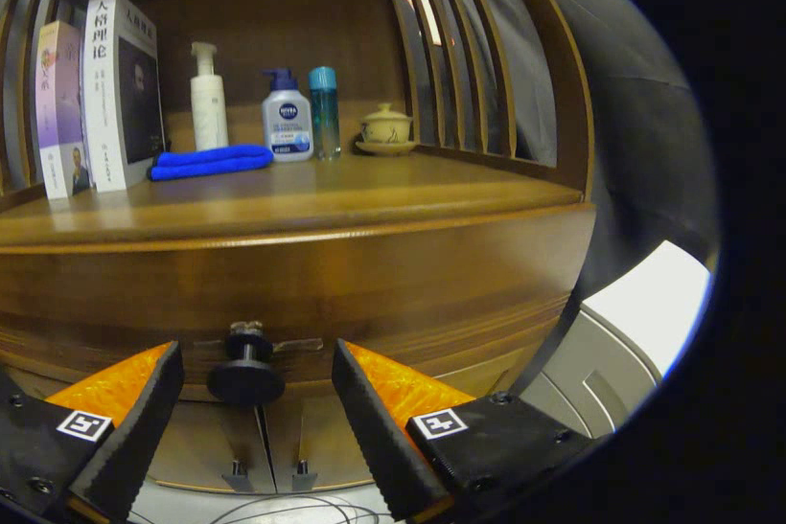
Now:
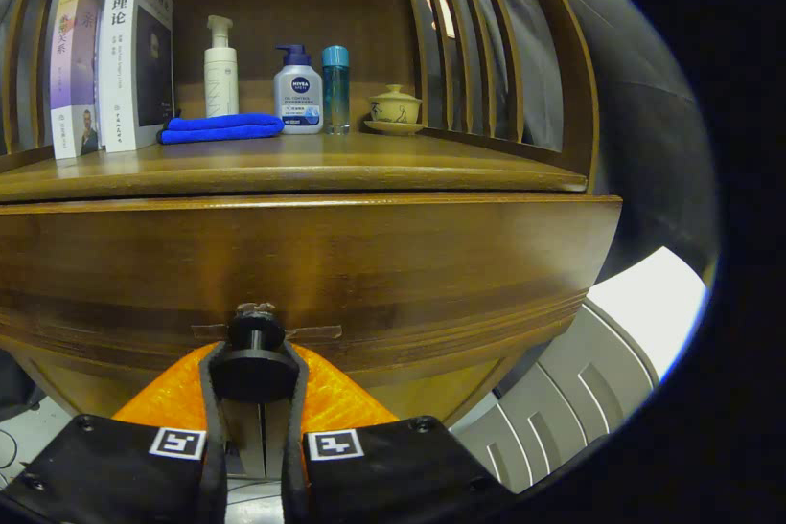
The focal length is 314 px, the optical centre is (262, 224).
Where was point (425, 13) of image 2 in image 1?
[410, 23]
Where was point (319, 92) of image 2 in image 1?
[308, 117]
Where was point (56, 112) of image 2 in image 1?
[44, 151]
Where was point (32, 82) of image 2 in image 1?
[19, 116]
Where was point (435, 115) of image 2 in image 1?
[427, 128]
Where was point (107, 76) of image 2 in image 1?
[93, 113]
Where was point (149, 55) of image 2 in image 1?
[133, 88]
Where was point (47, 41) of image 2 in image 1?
[31, 73]
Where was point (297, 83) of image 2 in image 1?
[285, 110]
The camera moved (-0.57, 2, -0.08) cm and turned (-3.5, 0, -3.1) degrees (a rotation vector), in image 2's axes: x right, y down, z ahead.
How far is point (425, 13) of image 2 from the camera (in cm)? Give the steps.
In image 1: (410, 23)
Lens distortion: too large to triangulate
Depth ~ 35.8 cm
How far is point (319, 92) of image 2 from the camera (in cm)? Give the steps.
In image 1: (308, 117)
Lens distortion: too large to triangulate
Depth ~ 36.8 cm
